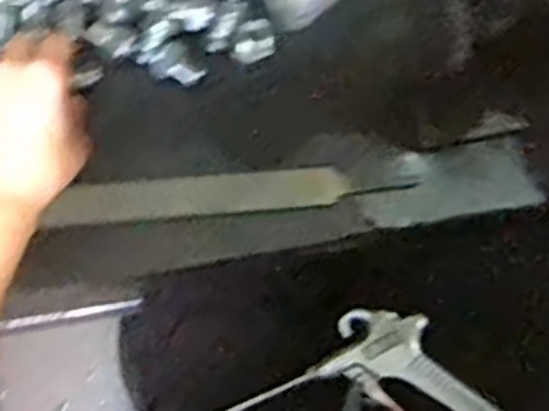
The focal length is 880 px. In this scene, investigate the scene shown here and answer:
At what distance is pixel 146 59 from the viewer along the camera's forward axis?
0.554 metres

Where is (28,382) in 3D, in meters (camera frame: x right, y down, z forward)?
(-0.299, 0.216, 1.037)

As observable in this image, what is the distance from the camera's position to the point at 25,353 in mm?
1042

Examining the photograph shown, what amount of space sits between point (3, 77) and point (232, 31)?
0.159 metres

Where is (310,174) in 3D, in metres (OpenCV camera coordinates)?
(0.021, -0.019, 0.554)

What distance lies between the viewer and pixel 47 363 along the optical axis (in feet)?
3.429

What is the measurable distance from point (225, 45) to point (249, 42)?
0.61 inches

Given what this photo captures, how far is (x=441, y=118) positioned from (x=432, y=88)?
0.020 m

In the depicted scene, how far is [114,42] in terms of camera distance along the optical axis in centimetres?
56.0

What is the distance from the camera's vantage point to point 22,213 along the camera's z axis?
45.4 cm

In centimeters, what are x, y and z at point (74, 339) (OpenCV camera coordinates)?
(-24.5, 16.5, 105.4)

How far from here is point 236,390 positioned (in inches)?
25.75

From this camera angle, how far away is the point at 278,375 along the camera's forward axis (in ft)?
2.168

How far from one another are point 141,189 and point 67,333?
0.571 metres

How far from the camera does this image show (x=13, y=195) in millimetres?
453

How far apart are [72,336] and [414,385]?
56.6 cm

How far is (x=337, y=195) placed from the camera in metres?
0.556
